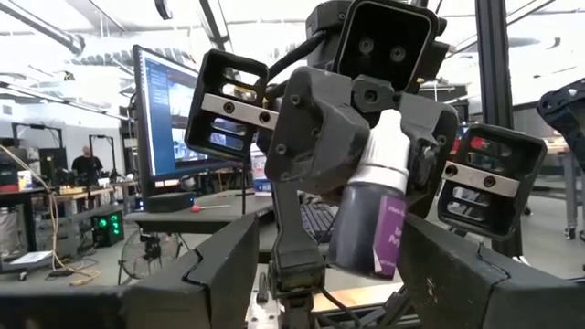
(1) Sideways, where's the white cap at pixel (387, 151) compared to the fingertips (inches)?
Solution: right by 0.6
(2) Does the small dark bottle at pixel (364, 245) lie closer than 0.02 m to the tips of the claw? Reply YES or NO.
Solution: NO
